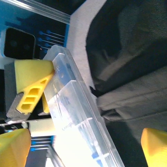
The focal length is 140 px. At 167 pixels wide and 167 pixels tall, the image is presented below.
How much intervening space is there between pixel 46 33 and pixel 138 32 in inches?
25.49

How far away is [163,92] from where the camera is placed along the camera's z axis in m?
0.162

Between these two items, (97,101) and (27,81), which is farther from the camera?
(97,101)

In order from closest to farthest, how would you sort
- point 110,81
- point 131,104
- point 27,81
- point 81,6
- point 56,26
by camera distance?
point 27,81
point 131,104
point 110,81
point 81,6
point 56,26

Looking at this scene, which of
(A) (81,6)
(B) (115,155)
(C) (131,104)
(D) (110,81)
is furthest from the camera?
(A) (81,6)

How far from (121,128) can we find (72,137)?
0.180 m

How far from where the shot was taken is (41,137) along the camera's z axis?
73.0 cm

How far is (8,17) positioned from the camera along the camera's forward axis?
649 millimetres

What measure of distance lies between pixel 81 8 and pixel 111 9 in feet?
1.360

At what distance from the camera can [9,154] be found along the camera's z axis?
0.069m

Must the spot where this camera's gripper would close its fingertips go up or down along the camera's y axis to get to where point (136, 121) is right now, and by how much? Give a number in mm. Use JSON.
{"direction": "down", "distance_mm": 30}

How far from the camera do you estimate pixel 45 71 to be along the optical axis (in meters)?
0.124

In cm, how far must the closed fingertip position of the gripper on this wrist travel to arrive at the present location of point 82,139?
1.3

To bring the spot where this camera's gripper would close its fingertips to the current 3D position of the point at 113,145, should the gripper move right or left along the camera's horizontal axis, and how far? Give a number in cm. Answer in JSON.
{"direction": "right", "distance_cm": 2.0}

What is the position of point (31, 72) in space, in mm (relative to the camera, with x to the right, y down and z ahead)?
(-47, -10, 123)

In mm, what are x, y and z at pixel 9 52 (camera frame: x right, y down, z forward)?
(-99, -41, 183)

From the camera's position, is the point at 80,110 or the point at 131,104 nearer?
the point at 80,110

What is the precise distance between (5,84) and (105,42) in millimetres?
187

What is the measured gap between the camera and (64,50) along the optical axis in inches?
5.07

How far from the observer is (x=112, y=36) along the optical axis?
9.53 inches

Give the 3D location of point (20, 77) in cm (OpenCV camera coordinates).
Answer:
(-5.6, -0.5, 12.1)

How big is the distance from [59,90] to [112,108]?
0.568 ft

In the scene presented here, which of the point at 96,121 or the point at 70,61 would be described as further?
the point at 70,61

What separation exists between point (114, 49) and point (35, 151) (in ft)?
2.390

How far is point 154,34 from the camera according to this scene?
173 mm

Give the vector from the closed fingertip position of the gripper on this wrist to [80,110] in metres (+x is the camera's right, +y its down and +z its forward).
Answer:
(-0.004, -0.014, 0.012)

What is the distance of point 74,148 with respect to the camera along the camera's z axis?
10.9 cm
